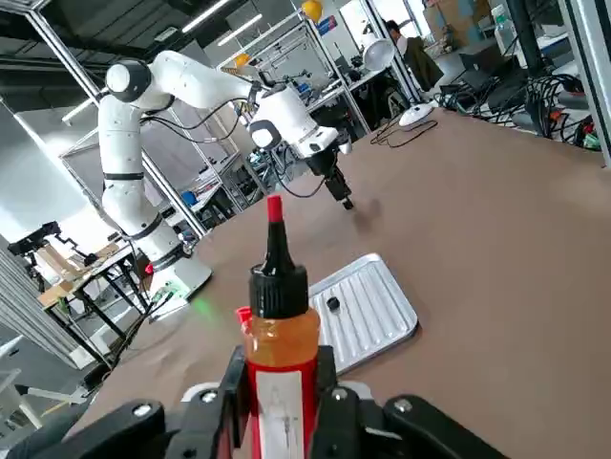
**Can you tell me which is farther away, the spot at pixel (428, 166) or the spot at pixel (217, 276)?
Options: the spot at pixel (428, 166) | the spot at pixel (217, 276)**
the spot at pixel (217, 276)

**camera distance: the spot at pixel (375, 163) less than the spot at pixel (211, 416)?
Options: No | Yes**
No

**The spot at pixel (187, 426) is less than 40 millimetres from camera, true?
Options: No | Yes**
No

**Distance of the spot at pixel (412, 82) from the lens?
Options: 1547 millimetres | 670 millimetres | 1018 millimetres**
1547 millimetres

